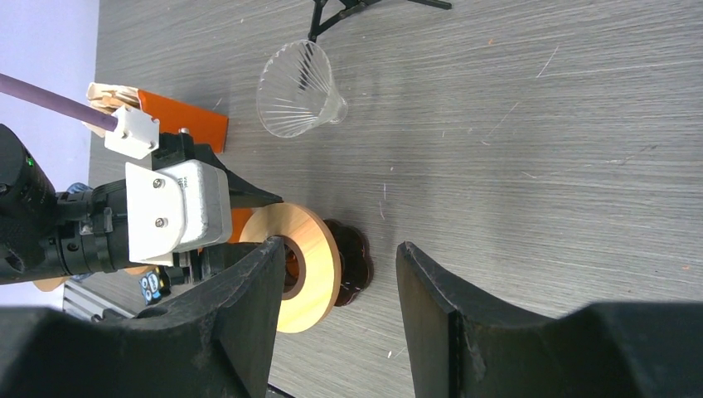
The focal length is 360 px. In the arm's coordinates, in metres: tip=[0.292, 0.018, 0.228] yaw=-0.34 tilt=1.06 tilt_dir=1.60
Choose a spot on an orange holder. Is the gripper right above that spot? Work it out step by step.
Orange holder: pixel (178, 120)
Where the gripper would land: (468, 237)
Gap right in the image ≈ -0.337 m
Gap up in the image ≈ 0.147 m
Image right, in the arm's axes = (cos(yaw), sin(yaw)) = (cos(-0.34), sin(-0.34)) = (0.943, -0.333)
Image up, in the arm's axes = (-sin(yaw), cos(yaw)) = (0.333, 0.943)
Move = gap right * image right + gap up * image up = -0.337 * (0.943, -0.333) + 0.147 * (0.333, 0.943) = (-0.269, 0.251) m
Target = tip + move = (0.292, 0.018) + (-0.269, 0.251) = (0.023, 0.269) m
Length of the move = sqrt((-0.269)^2 + 0.251^2) = 0.368 m
Lined up (within 0.02 m)? 0.368 >= 0.02, so no
